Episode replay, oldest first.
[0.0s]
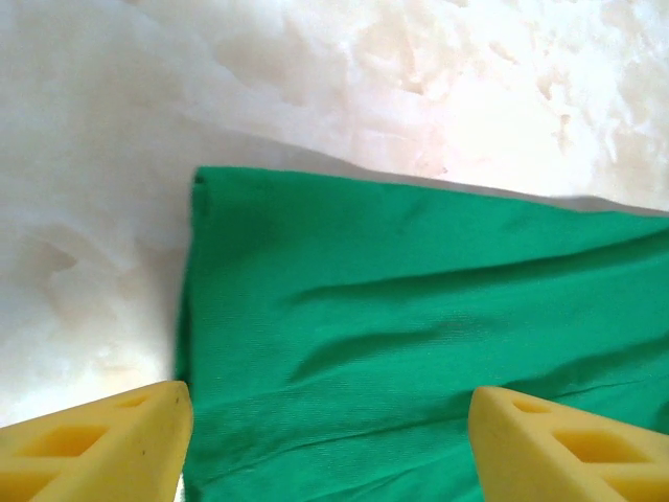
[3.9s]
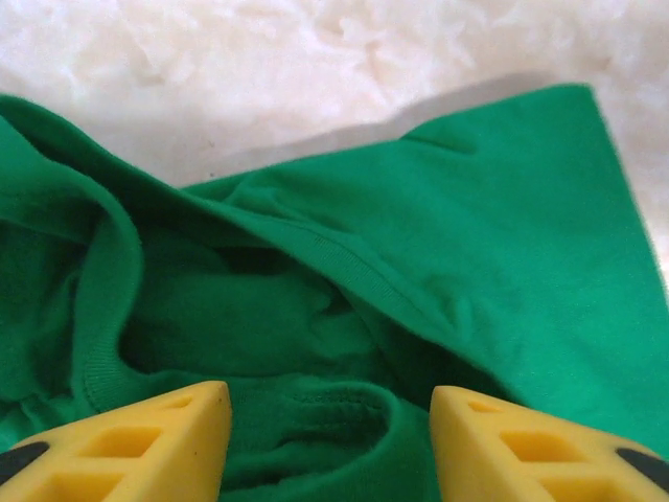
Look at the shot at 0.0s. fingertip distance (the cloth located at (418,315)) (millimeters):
89
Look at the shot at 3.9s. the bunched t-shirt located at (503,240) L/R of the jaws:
right
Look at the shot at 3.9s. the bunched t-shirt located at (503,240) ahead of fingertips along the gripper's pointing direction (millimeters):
88
